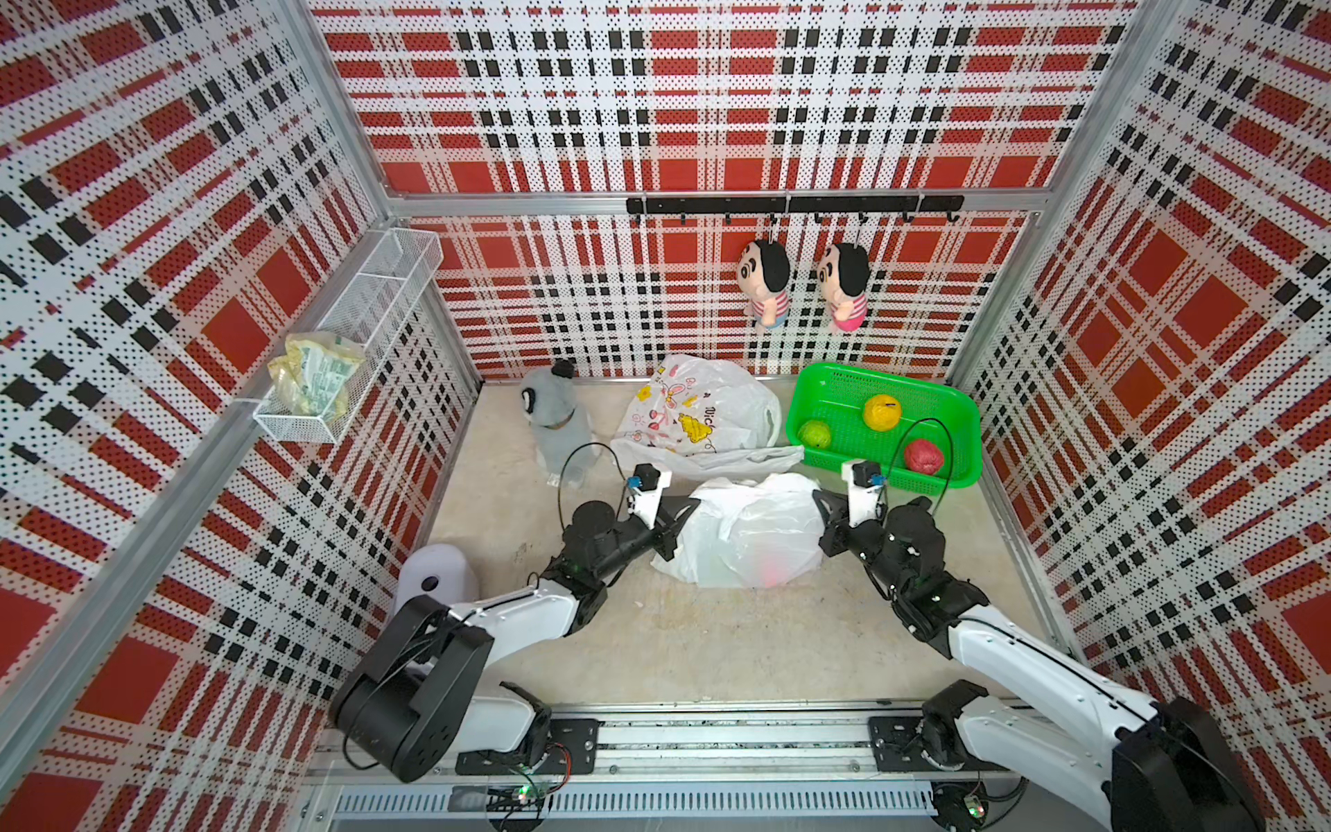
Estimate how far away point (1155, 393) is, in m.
0.73
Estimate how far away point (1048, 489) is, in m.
0.96
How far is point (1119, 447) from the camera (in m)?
0.80
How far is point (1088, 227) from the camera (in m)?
0.86
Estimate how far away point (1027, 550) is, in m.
1.00
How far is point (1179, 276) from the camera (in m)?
0.70
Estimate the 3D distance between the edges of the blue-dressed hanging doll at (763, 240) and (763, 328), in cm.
16.0
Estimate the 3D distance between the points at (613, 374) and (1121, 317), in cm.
100.7
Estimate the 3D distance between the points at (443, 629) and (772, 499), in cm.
50.0
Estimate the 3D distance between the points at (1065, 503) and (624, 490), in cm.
79.8
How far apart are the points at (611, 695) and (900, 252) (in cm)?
97.5
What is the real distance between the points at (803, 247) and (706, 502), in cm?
56.2
